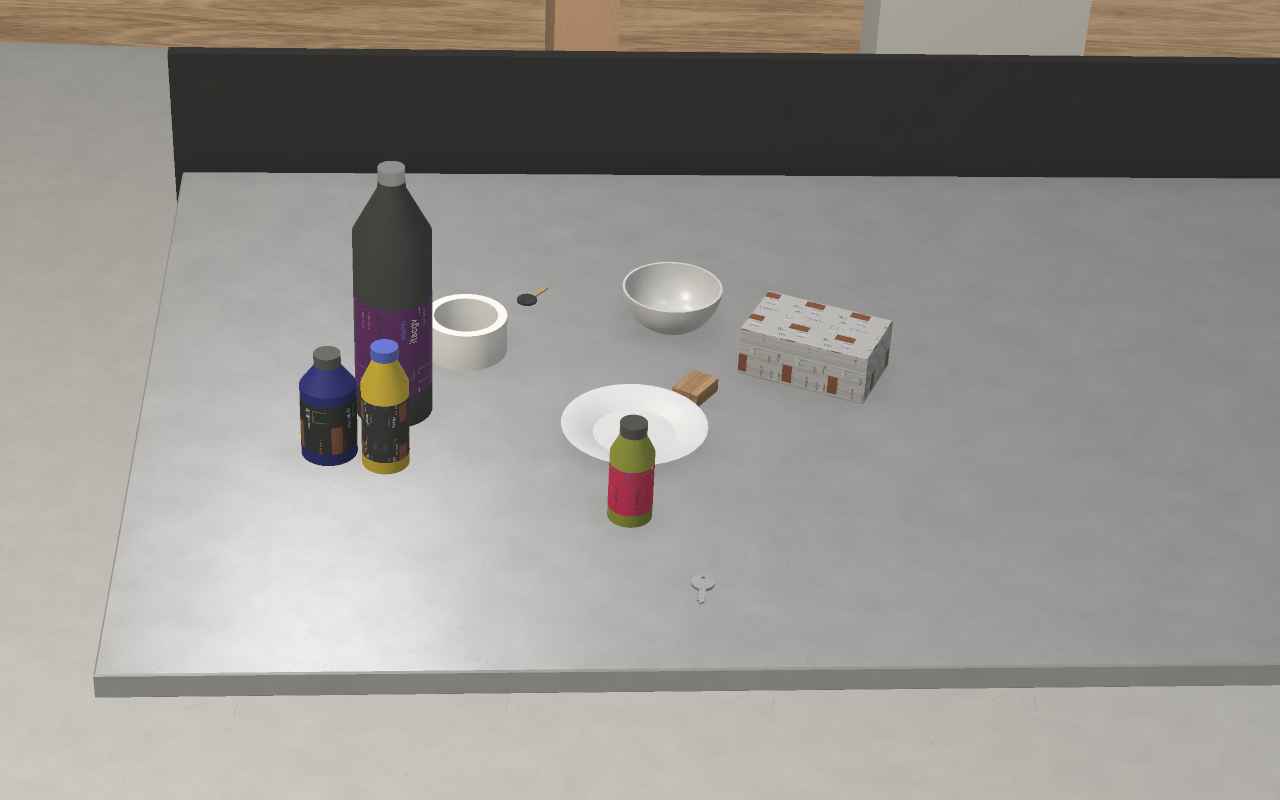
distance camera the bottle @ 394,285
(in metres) Approx. 2.78 meters
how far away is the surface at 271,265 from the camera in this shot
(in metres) Approx. 3.18 meters
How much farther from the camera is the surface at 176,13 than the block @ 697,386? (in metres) Approx. 2.49 meters
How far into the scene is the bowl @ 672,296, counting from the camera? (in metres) Approx. 3.13 meters
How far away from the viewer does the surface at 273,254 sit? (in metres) Approx. 3.20 meters
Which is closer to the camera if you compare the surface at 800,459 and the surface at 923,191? The surface at 800,459
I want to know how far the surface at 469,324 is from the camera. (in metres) Approx. 3.06 meters
